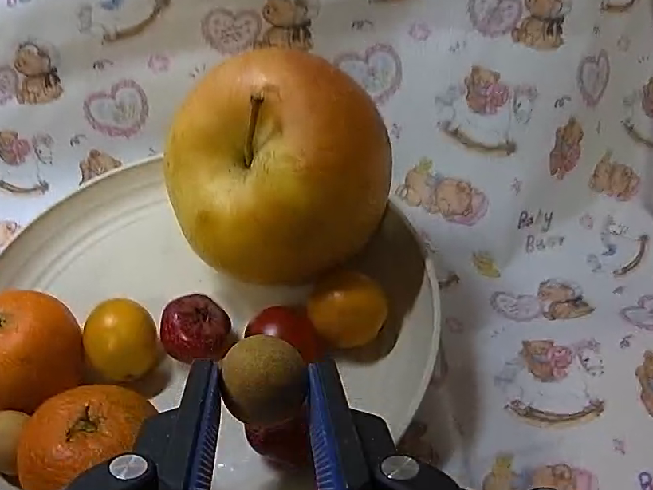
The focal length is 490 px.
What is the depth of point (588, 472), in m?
0.14
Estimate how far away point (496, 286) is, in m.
0.23
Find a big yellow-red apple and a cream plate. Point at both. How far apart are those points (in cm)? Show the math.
Big yellow-red apple: pixel (278, 153), depth ≈ 15.0 cm
Cream plate: pixel (114, 239), depth ≈ 24.1 cm
Offset in the image plane ≈ 8.4 cm
Depth offset = 24.1 − 15.0 = 9.1 cm
Distance = √(offset in the image plane² + depth offset²) = √(8.4² + 9.1²) = 12.4 cm
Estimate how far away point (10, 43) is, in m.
0.22
